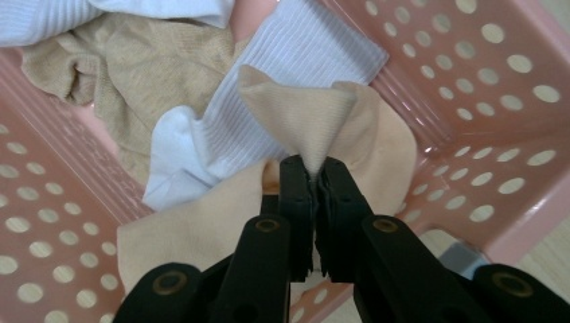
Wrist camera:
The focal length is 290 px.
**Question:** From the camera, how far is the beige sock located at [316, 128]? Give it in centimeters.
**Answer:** 10.7 centimeters

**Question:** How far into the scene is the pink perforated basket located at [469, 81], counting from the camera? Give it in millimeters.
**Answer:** 133 millimeters

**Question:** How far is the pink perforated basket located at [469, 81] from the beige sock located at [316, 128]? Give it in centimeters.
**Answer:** 8.2 centimeters

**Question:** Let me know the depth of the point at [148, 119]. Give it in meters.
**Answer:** 0.157 meters

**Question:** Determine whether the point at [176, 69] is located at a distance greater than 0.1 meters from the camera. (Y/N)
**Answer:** Y

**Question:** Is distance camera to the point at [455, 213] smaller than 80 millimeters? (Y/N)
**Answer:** N

